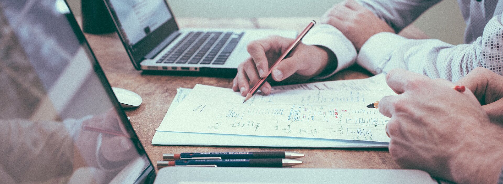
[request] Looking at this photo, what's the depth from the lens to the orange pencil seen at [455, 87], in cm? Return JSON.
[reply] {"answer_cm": 35.1}
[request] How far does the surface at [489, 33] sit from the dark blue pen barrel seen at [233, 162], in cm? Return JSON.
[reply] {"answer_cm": 38.1}
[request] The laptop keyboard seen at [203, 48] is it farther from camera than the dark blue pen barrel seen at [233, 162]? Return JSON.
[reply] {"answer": true}
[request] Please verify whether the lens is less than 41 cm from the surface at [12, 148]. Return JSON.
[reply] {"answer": true}
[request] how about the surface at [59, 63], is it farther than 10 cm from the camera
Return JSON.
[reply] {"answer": true}
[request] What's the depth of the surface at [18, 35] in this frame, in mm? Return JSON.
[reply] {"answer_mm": 262}
